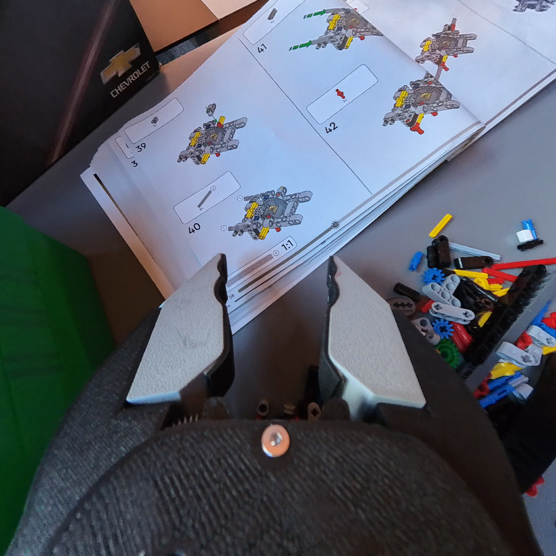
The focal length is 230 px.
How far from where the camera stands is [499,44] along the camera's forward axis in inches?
8.50

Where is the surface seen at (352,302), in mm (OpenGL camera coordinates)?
(30, -10, -94)

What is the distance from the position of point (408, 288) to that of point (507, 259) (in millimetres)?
82

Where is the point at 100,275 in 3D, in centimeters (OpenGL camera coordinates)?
(-13.6, 0.2, -17.9)

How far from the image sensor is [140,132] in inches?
8.20

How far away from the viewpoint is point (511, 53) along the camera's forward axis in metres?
0.213

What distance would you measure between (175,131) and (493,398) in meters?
0.311

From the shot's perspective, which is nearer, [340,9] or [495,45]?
[340,9]

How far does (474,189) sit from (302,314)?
17.2 centimetres

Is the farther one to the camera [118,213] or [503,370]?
[118,213]

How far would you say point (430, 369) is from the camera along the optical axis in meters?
0.069

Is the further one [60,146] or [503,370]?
[60,146]

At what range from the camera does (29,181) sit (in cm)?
19.8

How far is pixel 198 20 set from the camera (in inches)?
9.53

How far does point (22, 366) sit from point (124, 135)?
20.1 centimetres

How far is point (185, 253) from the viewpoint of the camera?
181 mm

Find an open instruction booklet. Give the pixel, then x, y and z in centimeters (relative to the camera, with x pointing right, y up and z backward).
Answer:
(270, 135), at (-0.6, 12.0, -19.6)

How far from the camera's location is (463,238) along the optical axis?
17.8cm
